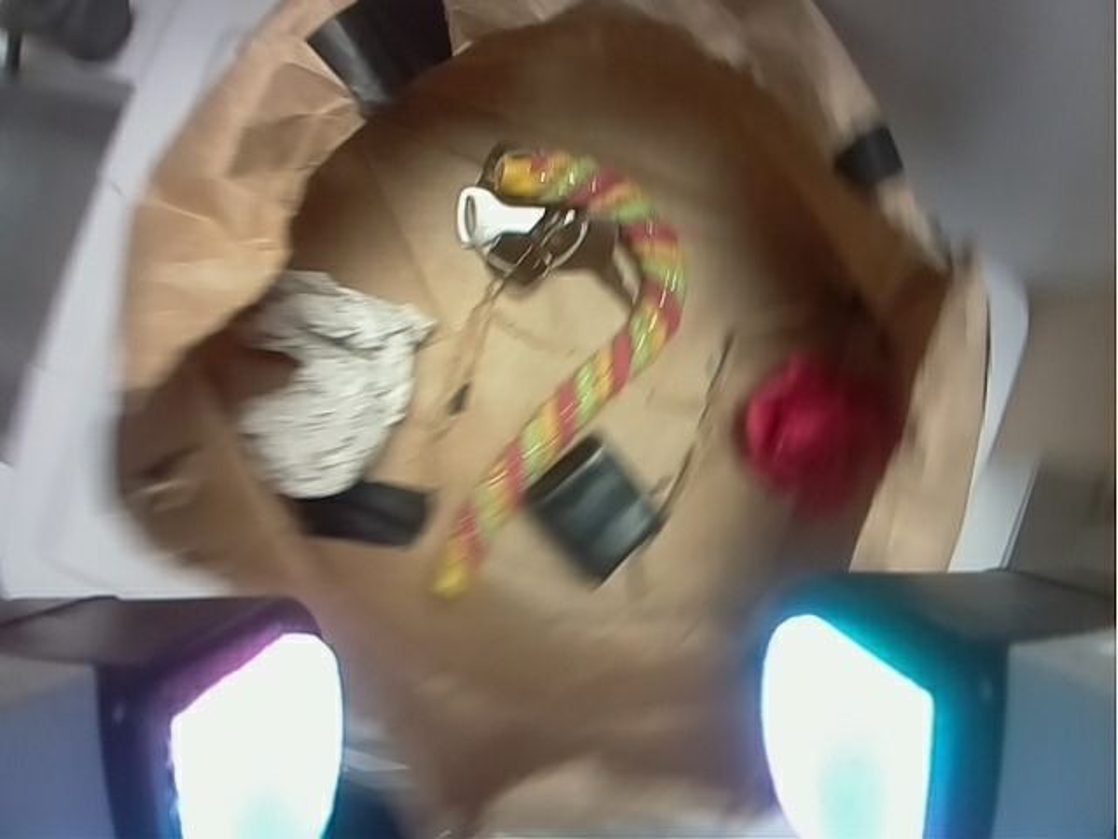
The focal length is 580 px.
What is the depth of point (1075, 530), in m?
0.27
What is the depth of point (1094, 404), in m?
0.22
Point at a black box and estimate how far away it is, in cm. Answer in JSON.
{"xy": [594, 506], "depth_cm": 22.9}
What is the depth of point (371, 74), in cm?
13.7
